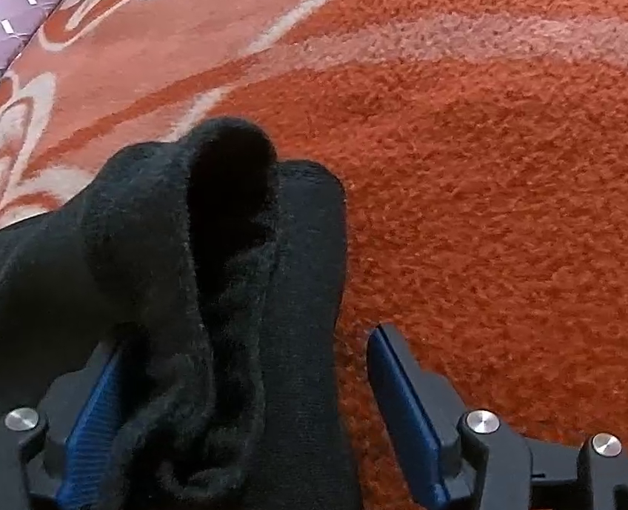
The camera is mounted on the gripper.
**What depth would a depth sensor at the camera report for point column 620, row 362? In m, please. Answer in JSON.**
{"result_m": 0.103}

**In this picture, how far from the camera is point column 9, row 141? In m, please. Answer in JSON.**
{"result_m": 0.481}

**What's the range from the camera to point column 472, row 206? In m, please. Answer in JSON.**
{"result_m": 0.150}

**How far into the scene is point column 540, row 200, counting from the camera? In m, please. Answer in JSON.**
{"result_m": 0.137}

